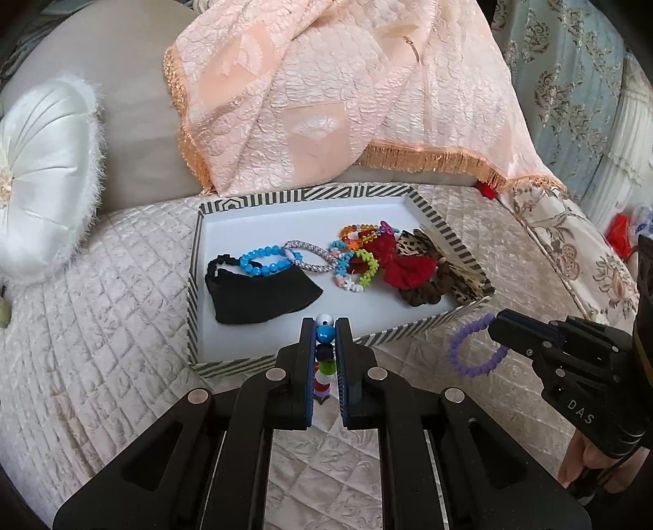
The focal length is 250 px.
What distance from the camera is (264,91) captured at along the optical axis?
0.306 meters

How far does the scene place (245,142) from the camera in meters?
0.346

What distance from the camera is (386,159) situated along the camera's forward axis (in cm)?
41.6

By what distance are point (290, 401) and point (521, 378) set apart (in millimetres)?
295

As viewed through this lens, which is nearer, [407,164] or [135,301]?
[135,301]

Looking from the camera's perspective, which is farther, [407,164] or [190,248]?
[407,164]

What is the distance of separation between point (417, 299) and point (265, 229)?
8.41 inches

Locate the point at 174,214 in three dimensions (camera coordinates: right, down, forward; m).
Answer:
(-0.249, -0.089, 0.361)

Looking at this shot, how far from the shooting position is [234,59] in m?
0.263

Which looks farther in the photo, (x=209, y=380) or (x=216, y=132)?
(x=216, y=132)

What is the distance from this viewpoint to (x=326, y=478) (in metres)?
0.147

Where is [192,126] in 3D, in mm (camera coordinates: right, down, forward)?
(-196, -210, 296)

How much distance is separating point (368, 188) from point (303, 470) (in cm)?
36.9

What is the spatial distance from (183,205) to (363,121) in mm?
334

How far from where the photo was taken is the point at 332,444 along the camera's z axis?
0.556 ft

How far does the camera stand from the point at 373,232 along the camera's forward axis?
0.307m

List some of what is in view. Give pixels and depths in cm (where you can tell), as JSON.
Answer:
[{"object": "silver bracelet", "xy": [308, 257]}, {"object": "peach fringed blanket", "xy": [327, 102], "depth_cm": 33.8}, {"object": "red bow", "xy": [407, 271], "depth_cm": 26.4}, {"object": "multicoloured bead bracelet", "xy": [325, 334]}, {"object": "purple bead bracelet", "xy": [469, 351]}, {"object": "black pouch", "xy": [261, 296], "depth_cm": 22.3}]

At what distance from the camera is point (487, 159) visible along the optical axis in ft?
1.500
